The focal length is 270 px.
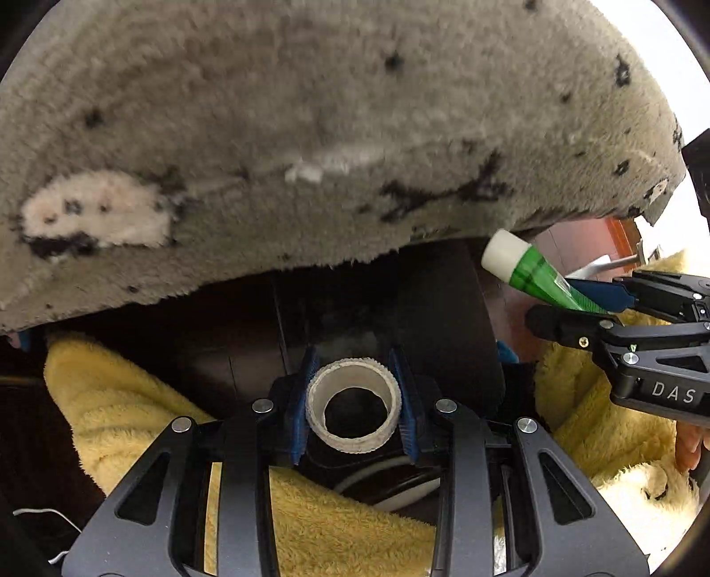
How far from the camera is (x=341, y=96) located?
7.4cm

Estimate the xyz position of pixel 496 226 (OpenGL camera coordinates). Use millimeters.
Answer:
(101, 43, -176)

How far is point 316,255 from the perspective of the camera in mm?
175

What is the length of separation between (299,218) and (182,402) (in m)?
0.286

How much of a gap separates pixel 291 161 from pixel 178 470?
10.8cm

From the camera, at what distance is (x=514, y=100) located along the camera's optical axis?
85 mm

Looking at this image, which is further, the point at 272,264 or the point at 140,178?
the point at 272,264

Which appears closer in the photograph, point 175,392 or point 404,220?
point 404,220

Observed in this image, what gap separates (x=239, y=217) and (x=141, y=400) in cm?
27.5

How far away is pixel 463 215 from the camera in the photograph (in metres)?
0.173

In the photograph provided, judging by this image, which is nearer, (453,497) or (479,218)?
(453,497)

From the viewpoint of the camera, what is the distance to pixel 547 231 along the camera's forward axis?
61.2 cm

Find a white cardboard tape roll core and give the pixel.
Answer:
(354, 406)

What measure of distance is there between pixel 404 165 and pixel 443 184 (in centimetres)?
3.3

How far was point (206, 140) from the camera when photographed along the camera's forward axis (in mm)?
72

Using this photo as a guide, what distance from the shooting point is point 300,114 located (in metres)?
0.077

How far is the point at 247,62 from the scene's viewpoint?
0.175ft

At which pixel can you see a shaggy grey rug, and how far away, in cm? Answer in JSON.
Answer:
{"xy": [310, 133], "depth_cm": 8.6}

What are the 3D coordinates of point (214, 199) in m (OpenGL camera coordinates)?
(-0.058, 0.036, -0.098)
